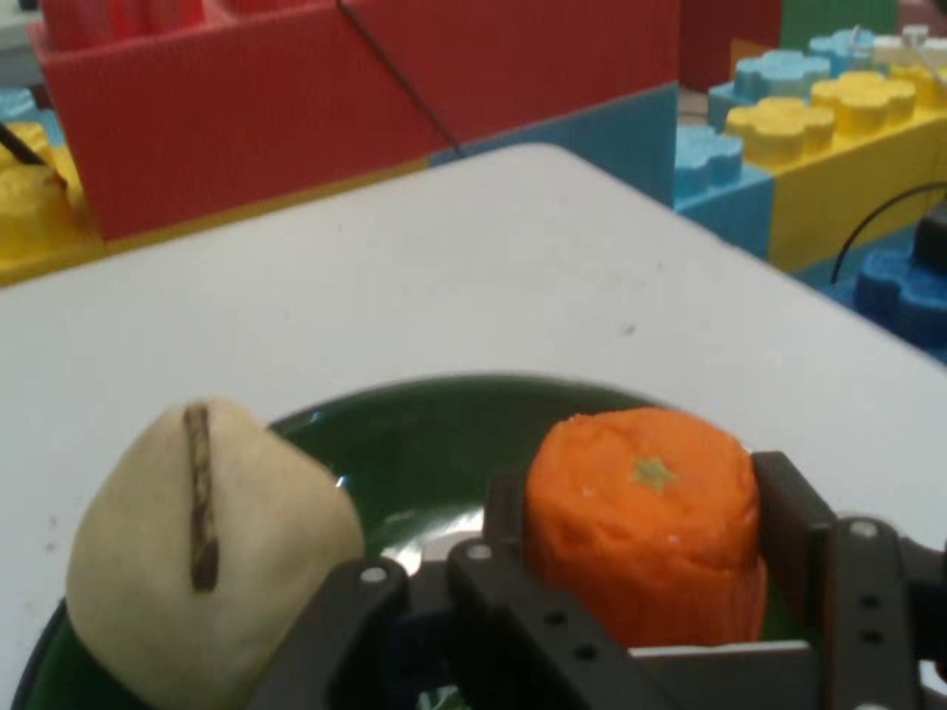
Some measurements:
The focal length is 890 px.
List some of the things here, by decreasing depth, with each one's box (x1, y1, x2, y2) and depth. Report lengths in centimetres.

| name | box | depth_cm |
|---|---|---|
| red toy block | [679, 0, 783, 92] | 219.7 |
| blue toy block | [809, 30, 877, 78] | 135.9 |
| blue toy block | [709, 50, 830, 132] | 129.4 |
| yellow toy block | [727, 72, 947, 272] | 116.5 |
| blue toy block | [675, 126, 775, 259] | 108.5 |
| blue toy block | [0, 89, 38, 121] | 97.2 |
| blue toy block | [431, 84, 678, 206] | 96.7 |
| red toy block | [346, 0, 679, 142] | 84.4 |
| blue toy block | [823, 248, 947, 362] | 79.0 |
| yellow toy block | [0, 126, 429, 285] | 75.8 |
| red toy block | [31, 0, 447, 241] | 75.1 |
| dark green plate | [13, 376, 801, 710] | 32.3 |
| beige clay dumpling | [67, 401, 364, 710] | 20.7 |

